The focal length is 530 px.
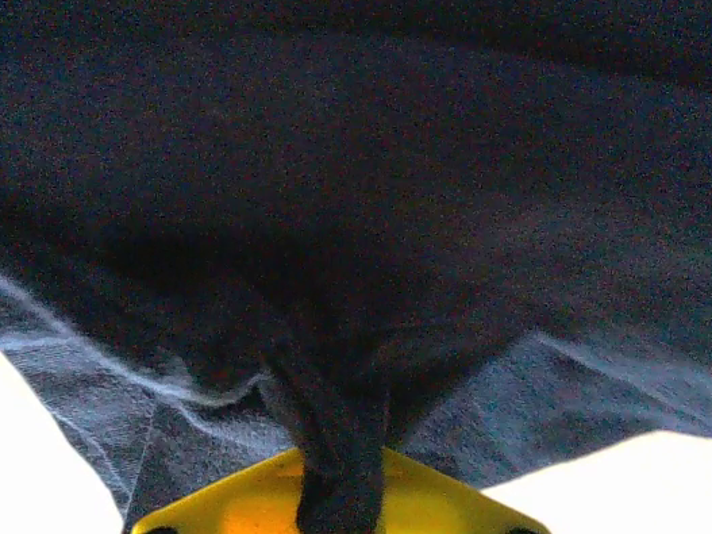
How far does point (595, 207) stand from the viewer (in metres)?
0.09

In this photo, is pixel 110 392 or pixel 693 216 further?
pixel 110 392

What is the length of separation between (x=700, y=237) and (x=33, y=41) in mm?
110

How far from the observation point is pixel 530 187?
8.7 cm

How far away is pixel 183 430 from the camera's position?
11.6cm

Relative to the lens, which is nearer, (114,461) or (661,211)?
(661,211)

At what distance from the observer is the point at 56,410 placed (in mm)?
114

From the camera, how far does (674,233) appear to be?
0.09m

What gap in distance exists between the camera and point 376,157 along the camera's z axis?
0.09 m

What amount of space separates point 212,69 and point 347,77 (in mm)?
21

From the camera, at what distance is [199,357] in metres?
0.10

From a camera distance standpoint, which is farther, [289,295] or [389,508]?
[289,295]

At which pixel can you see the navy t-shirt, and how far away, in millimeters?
(338, 226), 95 millimeters

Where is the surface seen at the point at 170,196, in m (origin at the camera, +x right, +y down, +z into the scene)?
(-0.032, -0.012, 0.091)

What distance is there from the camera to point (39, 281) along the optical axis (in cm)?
9.1

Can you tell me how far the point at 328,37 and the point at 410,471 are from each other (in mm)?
66

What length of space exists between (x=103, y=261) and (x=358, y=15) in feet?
0.20

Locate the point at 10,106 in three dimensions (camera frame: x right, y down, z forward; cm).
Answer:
(-5.6, -2.6, 8.3)
